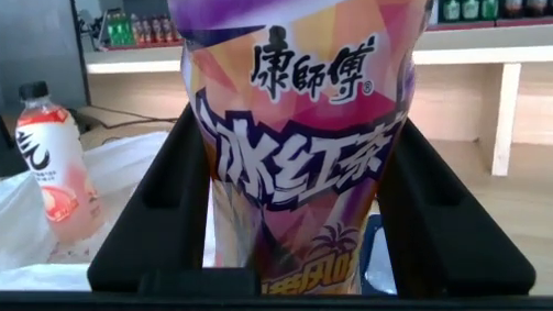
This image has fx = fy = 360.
> Figure out the length of the bottle located at (48, 144). I need it in cm.
I'd guess 19.9 cm.
